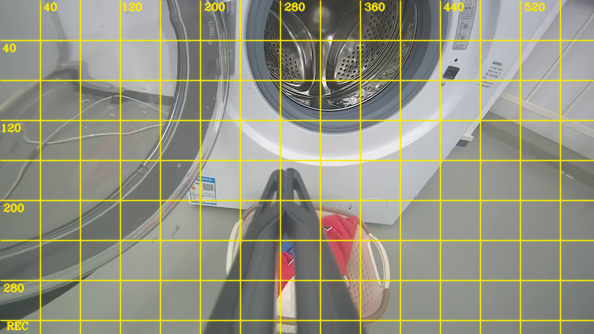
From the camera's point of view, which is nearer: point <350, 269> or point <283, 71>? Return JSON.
{"answer": "point <350, 269>"}

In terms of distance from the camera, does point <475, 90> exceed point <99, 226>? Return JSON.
{"answer": true}

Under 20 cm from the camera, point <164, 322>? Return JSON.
{"answer": false}

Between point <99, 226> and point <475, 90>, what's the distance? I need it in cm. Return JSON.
{"answer_cm": 62}

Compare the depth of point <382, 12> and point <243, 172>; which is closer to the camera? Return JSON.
{"answer": "point <243, 172>"}

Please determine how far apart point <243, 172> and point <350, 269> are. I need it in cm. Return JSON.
{"answer_cm": 35}

